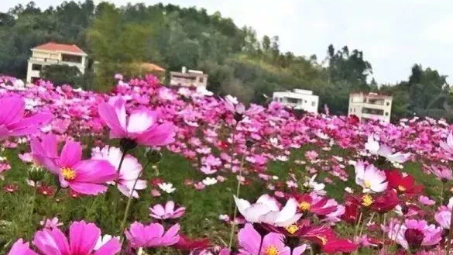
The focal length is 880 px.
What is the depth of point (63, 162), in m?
0.960
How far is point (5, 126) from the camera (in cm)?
93.3
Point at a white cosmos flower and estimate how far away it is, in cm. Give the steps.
Location: (268, 211)
Opposite edges: (236, 207), (302, 215)
Apparent size = √((302 − 236)² + (215 − 207)²) = 66 px
Actual size ≈ 6.9 cm
Depth = focal length × actual size / apparent size = 880 × 6.9 / 66 = 92.0 cm
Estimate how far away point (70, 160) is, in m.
0.966
